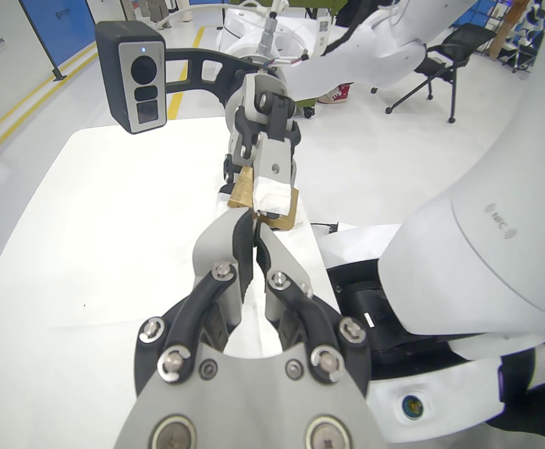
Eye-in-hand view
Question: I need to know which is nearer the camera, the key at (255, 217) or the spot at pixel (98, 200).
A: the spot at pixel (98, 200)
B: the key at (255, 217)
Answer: B

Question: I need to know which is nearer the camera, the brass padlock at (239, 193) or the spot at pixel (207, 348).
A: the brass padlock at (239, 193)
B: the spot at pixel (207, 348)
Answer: B

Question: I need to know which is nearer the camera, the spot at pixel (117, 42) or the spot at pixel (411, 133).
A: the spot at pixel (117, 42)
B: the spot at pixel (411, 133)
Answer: A

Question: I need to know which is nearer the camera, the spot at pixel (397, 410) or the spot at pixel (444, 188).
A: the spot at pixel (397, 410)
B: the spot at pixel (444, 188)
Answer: A

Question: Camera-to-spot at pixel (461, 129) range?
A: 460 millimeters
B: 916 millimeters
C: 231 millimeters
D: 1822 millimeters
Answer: D

